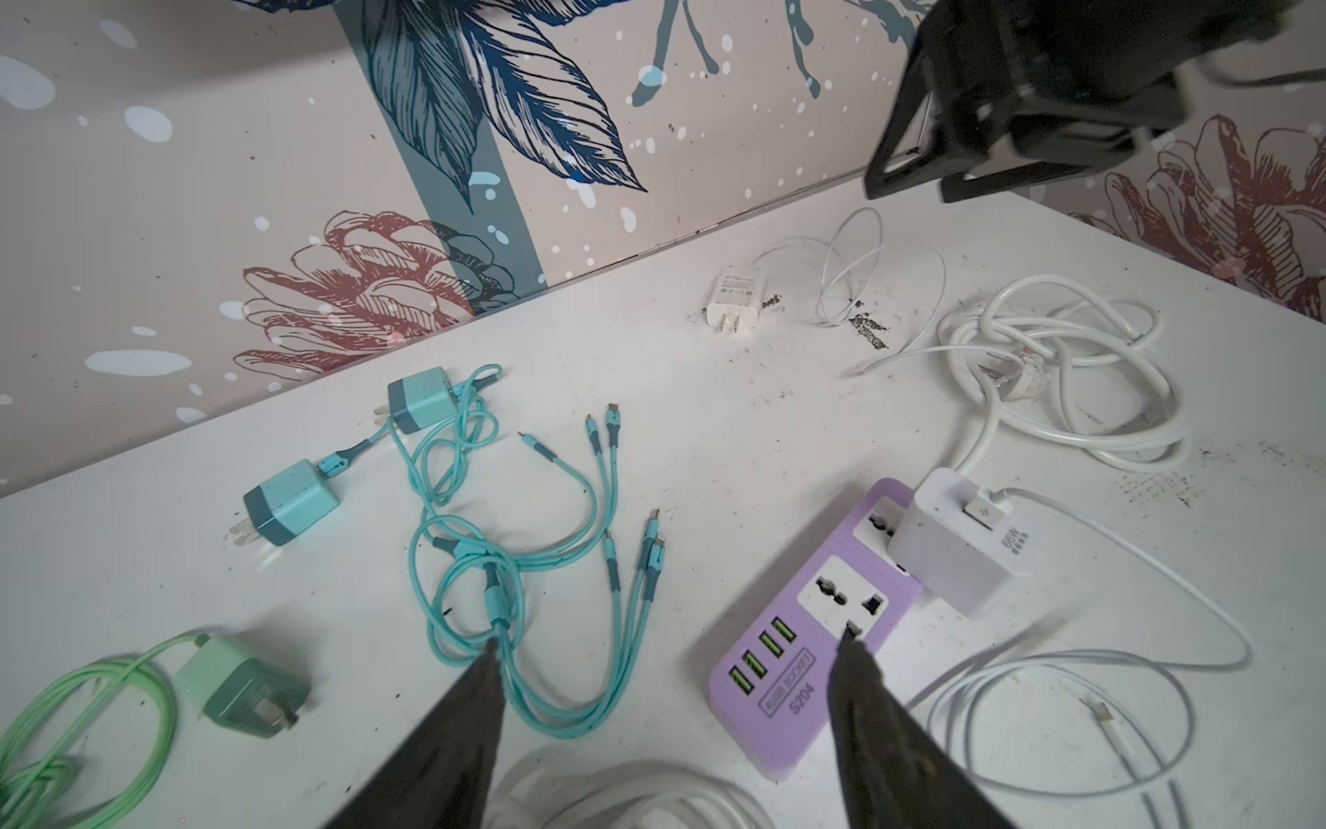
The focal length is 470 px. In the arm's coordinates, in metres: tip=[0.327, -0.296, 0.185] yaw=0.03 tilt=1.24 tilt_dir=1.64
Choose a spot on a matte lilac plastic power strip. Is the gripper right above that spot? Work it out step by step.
Matte lilac plastic power strip: pixel (761, 724)
Going straight down, the gripper lands at: (691, 797)
Error right in the picture ≈ 0.034 m
Error up in the picture ≈ 0.021 m
Picture right, in the arm's axes = (cos(yaw), sin(yaw)) = (cos(0.03), sin(0.03)) = (1.000, 0.030)
Picture up, in the arm's axes = (-sin(yaw), cos(yaw)) = (-0.030, 1.000)
Move = error right * picture right + error up * picture up = 0.034 * (1.000, 0.030) + 0.021 * (-0.030, 1.000) = (0.033, 0.022) m
New position = tip + move = (0.327, -0.296) + (0.033, 0.022) = (0.360, -0.274) m
Length of the move = sqrt(0.033^2 + 0.022^2) = 0.040 m
Lined up (within 0.02 m)? 0.040 >= 0.02, so no
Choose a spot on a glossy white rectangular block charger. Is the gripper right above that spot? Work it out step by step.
Glossy white rectangular block charger: pixel (955, 544)
Going straight down, the gripper lands at: (691, 797)
Error right in the picture ≈ 0.124 m
Error up in the picture ≈ 0.073 m
Picture right, in the arm's axes = (cos(yaw), sin(yaw)) = (cos(0.03), sin(0.03)) = (1.000, 0.030)
Picture up, in the arm's axes = (-sin(yaw), cos(yaw)) = (-0.030, 1.000)
Move = error right * picture right + error up * picture up = 0.124 * (1.000, 0.030) + 0.073 * (-0.030, 1.000) = (0.122, 0.077) m
New position = tip + move = (0.327, -0.296) + (0.122, 0.077) = (0.449, -0.219) m
Length of the move = sqrt(0.122^2 + 0.077^2) = 0.144 m
Lined up (within 0.02 m)? 0.144 >= 0.02, so no
